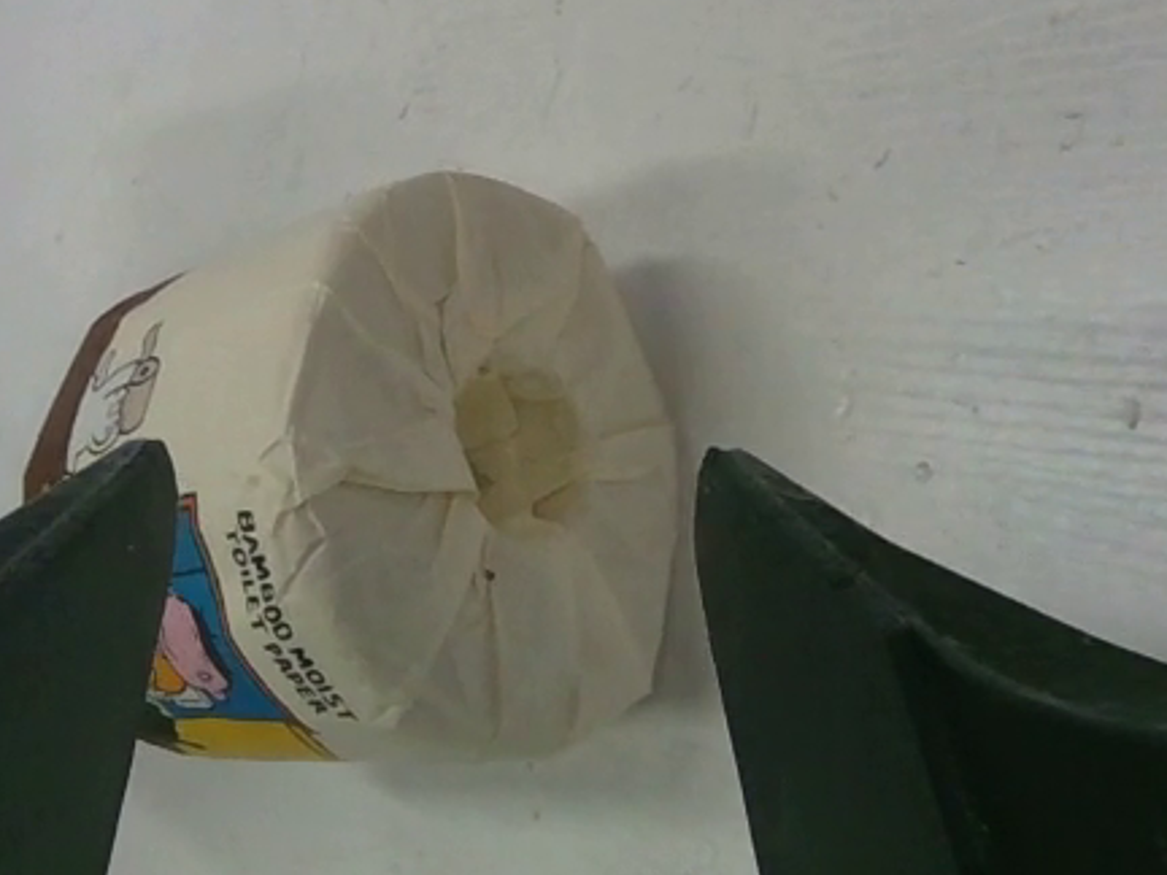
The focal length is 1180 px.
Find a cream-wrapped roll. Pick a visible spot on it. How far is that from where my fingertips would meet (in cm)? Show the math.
Where the fingertips would meet: at (432, 472), depth ~ 14.9 cm
Cream-wrapped roll: at (390, 384), depth ~ 21.1 cm
Ahead = object depth - fingertip depth = 21.1 - 14.9 = 6.2 cm
Right of the fingertips ~ -0.9 cm
Down from the fingertips ~ -0.8 cm
Total distance = sqrt(ahead**2 + right**2 + down**2) = sqrt(6.2**2 + (-0.9)**2 + (-0.8)**2) = 6.3 cm
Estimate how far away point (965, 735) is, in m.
0.071
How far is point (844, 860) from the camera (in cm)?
9.3
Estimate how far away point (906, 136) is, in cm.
23.8
